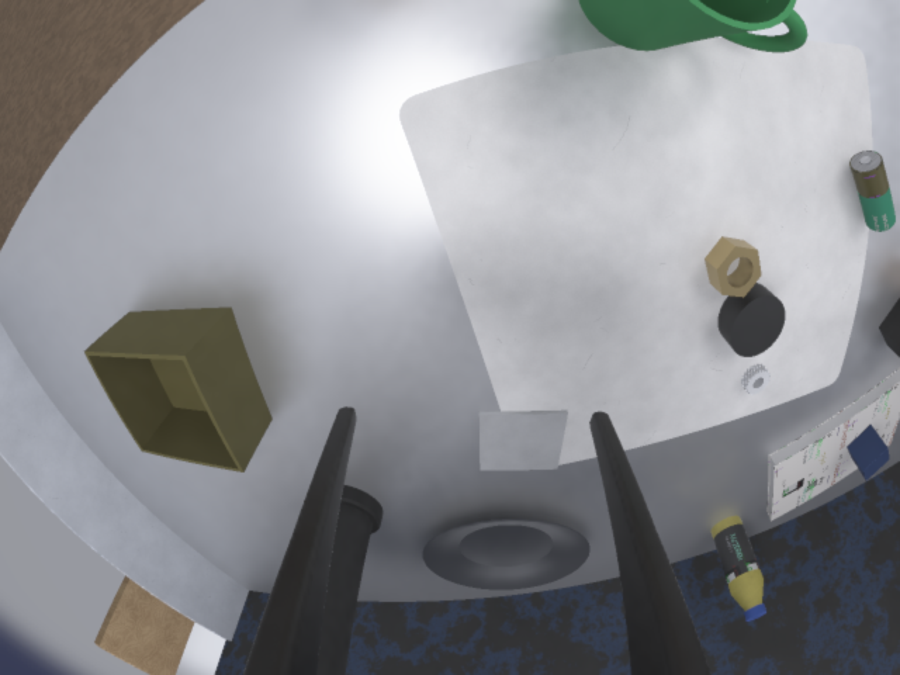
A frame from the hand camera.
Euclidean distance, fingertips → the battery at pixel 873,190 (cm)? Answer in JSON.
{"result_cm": 35.4}

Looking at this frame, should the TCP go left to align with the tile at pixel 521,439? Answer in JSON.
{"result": false}

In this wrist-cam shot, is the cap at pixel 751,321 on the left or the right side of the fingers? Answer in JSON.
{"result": "right"}

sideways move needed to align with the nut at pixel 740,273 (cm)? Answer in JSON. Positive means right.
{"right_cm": 20.9}

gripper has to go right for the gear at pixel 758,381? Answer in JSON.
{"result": true}

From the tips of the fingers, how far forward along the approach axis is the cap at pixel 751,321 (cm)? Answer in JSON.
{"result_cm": 11.4}

